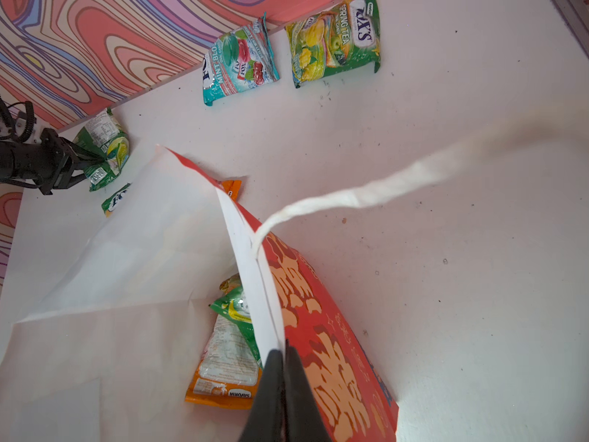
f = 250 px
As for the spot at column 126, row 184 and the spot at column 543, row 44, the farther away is the spot at column 126, row 184.
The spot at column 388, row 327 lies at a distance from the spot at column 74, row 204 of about 673 mm.
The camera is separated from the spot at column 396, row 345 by 299 mm.
